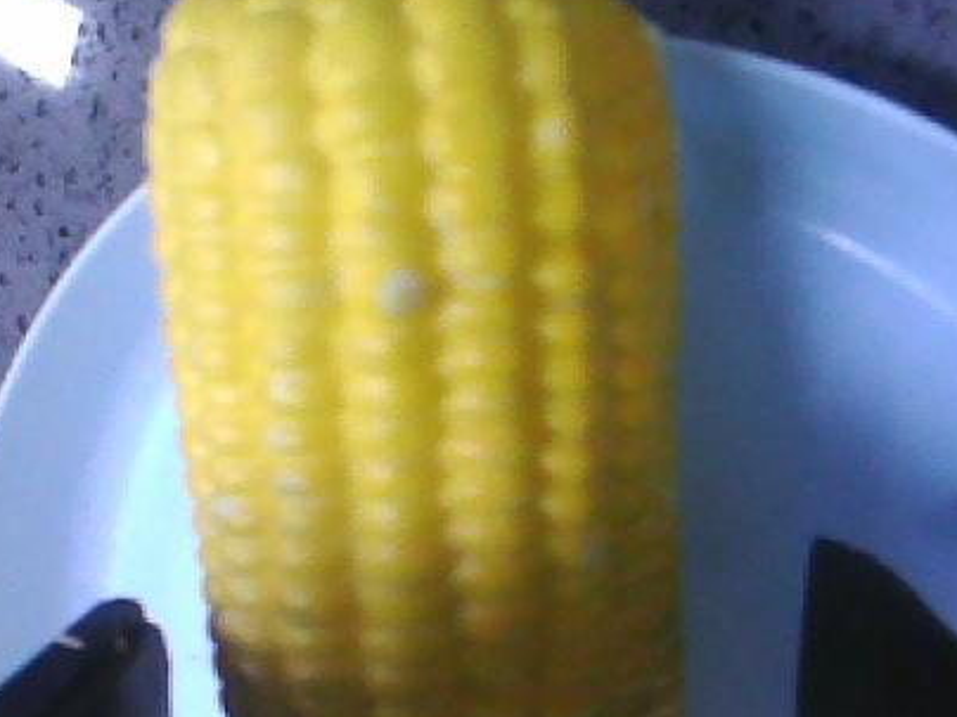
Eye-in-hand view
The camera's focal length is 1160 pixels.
1. lateral offset of the plate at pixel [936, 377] from the gripper fingers?
Right by 0.050 m
2. Tell me whether the hand should shift up or down, as the wrist camera sees it, to point at the corn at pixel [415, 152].
Up
3. how far do I still have to push forward to be even with the plate
0.026 m
4. Would you say the end effector should go up or down, in its camera view, to point directly at the plate?
Up
5. Which direction and how far sideways to align the fingertips with the corn?
Left by 0.007 m
